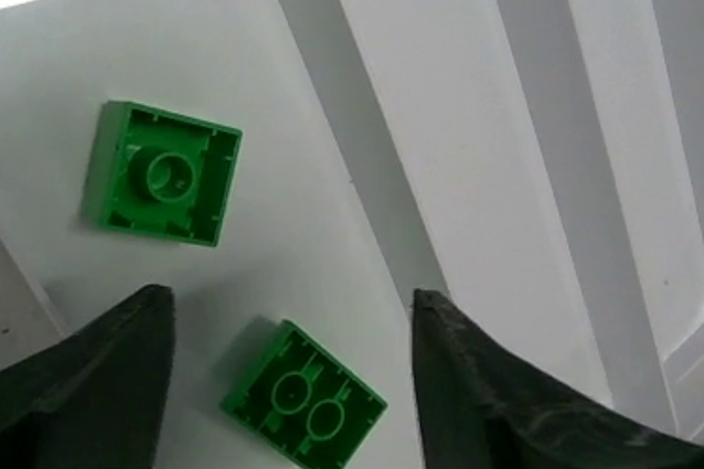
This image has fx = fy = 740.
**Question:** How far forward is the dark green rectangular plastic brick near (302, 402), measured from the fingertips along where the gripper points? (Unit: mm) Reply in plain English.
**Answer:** Counting only the direction the gripper points, the dark green rectangular plastic brick near (302, 402) is ahead of the jaw tips by 15 millimeters.

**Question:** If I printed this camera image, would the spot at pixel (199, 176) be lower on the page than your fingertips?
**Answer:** No.

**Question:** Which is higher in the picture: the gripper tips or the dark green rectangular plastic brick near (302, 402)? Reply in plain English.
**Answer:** In the picture, the gripper tips appear higher than the dark green rectangular plastic brick near (302, 402).

